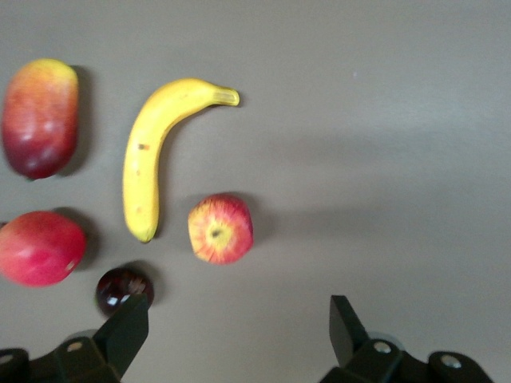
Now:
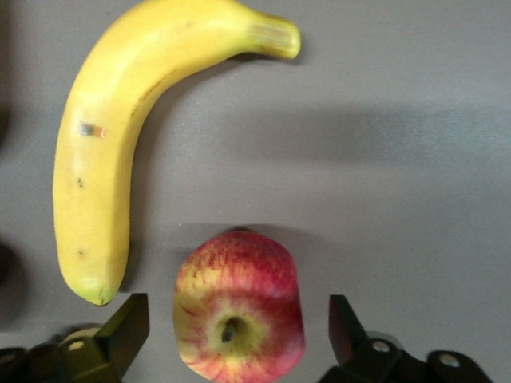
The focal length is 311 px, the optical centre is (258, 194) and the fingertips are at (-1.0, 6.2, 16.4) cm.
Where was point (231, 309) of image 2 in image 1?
[215, 222]
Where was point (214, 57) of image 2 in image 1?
[198, 107]
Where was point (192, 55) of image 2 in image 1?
[188, 108]
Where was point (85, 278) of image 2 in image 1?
[139, 223]
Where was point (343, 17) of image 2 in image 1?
[260, 83]
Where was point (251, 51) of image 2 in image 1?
[216, 103]
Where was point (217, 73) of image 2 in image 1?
[200, 114]
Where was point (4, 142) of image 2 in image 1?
[85, 159]
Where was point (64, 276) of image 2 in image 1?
[128, 223]
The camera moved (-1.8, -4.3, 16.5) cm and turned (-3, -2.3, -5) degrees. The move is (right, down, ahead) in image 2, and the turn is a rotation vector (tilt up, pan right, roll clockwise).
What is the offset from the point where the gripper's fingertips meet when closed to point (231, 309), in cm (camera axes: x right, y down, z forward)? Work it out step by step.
Same point in image 1: (215, 222)
Lens distortion: small
Without the rotation = (215, 222) rotated by (3, 2.3, 5) degrees = (226, 202)
Parallax in y = 202 − 309 = -107 px
Pixels from centre = 202 − 194 = 8 px
Depth = (focal length × move down − pixels from centre × move ahead) / parallax = (311 × (-4.3) − 8 × 16.5) / (-107) = (-1337.3 − 132) / (-107) = -1469.3 / (-107) = 13.7 cm
Right of the camera = (x − centre x) × depth / focal length = (231 − 258) × 13.7 / 311 = -1.2 cm
Down from the camera = (y − centre y) × depth / focal length = (309 − 194) × 13.7 / 311 = 5.1 cm
From the fingertips = (right, down, depth) − fingertips = (-1.2, 5.1, 13.7) − (-1.0, 6.2, 16.4) = (-0.2, -1.1, -2.7) cm
Is that point where the fingertips would close? maybe
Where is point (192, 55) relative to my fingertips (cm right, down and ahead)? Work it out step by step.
Same point in image 1: (188, 108)
Lens distortion: small
Without the rotation = (188, 108) rotated by (3, 2.3, 5) degrees = (208, 86)
Parallax in y = 86 − 55 = 31 px
Pixels from centre = 86 − 194 = -108 px
Depth = (focal length × move down − pixels from centre × move ahead) / parallax = (311 × (-4.3) − (-108) × 16.5) / 31 = (-1337.3 − (-1782)) / 31 = 444.7 / 31 = 14.3 cm
Right of the camera = (x − centre x) × depth / focal length = (192 − 258) × 14.3 / 311 = -3.0 cm
Down from the camera = (y − centre y) × depth / focal length = (55 − 194) × 14.3 / 311 = -6.4 cm
From the fingertips = (right, down, depth) − fingertips = (-3.0, -6.4, 14.3) − (-1.0, 6.2, 16.4) = (-2.0, -12.6, -2.1) cm
Is that point where the fingertips would close? no
